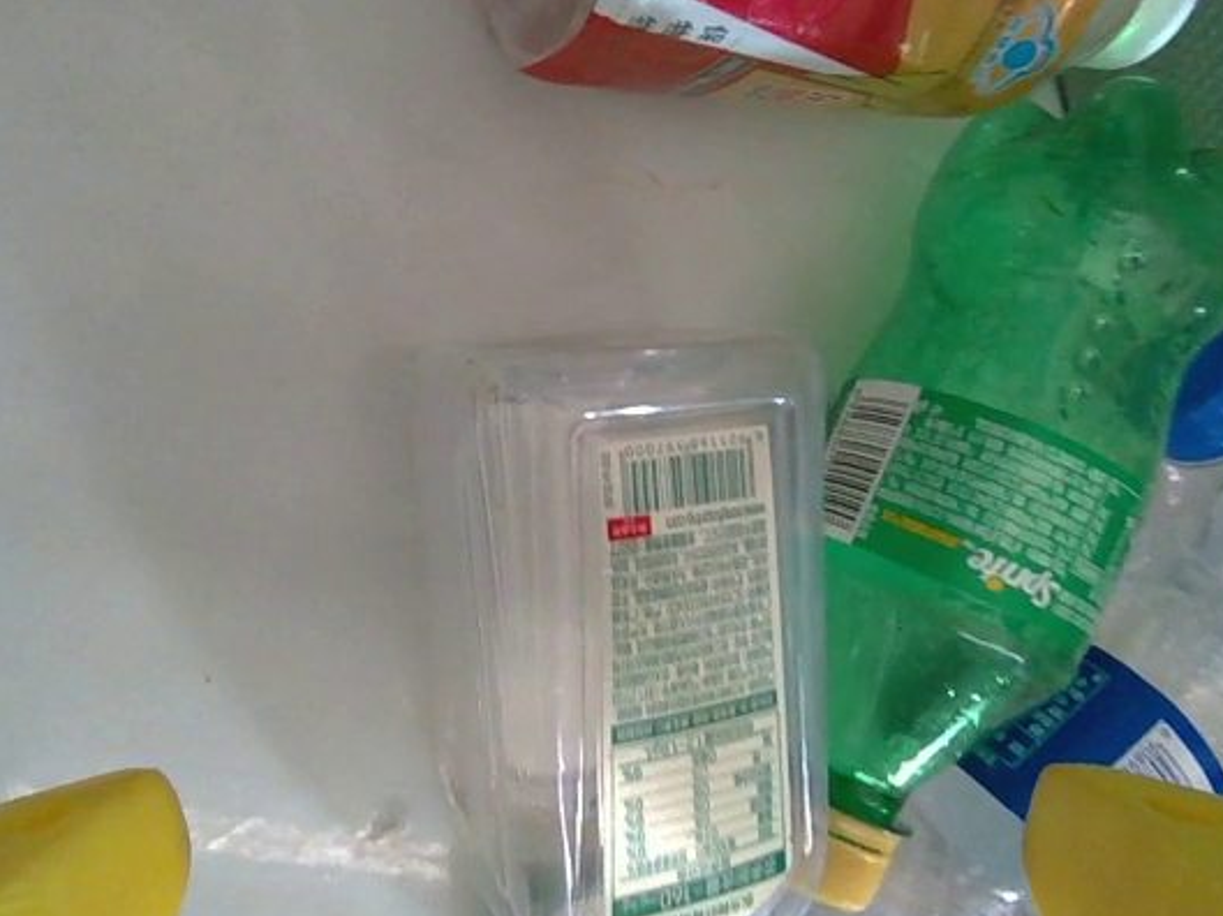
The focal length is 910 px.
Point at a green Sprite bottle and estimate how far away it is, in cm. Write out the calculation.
Pixel: (1004, 479)
Endpoints: (842, 387), (1140, 519)
Apparent size = sqrt((1140 - 842)^2 + (519 - 387)^2) = 326 px
Physical size ≈ 5.7 cm
Depth = focal length * physical size / apparent size = 910 * 5.7 / 326 = 15.9 cm
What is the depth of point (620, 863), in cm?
12.7
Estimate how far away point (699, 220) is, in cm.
18.3
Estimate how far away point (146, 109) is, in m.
0.143
